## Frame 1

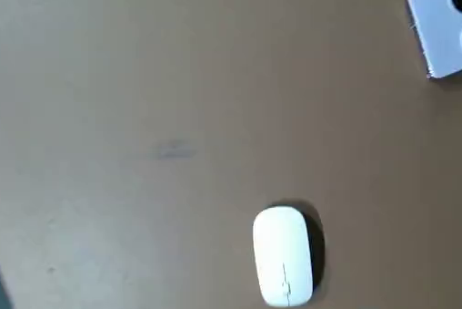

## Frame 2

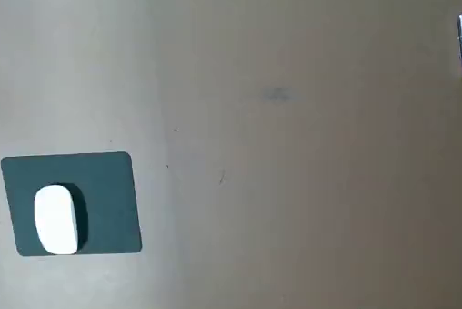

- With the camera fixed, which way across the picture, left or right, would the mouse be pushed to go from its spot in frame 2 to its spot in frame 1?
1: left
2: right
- 2
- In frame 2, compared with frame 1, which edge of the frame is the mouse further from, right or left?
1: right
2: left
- 1
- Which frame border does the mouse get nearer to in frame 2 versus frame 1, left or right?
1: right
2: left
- 2
